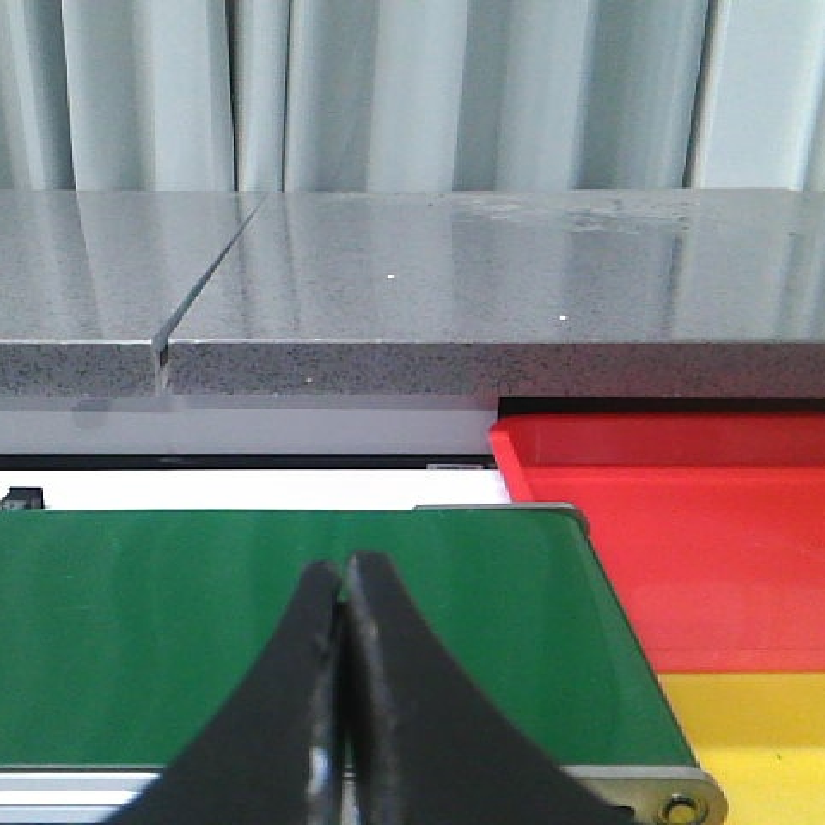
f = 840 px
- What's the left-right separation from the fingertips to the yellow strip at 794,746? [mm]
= right 180
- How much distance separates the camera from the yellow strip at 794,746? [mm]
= 344
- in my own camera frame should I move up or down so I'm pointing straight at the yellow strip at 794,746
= down
